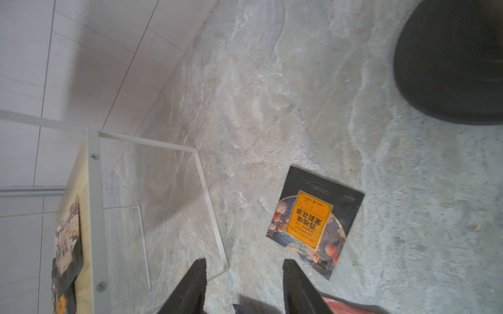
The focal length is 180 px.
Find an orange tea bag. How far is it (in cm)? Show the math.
Pixel: (313, 220)
Edge pixels: (297, 255), (328, 179)
Size in the image = sqrt((328 - 297)^2 + (255 - 179)^2) = 82 px
Actual size: about 8.9 cm
Depth = focal length * actual size / size in the image = 180 * 8.9 / 82 = 19.5 cm
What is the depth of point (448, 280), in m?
0.129
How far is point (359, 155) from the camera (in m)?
0.169
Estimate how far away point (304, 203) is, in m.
0.199
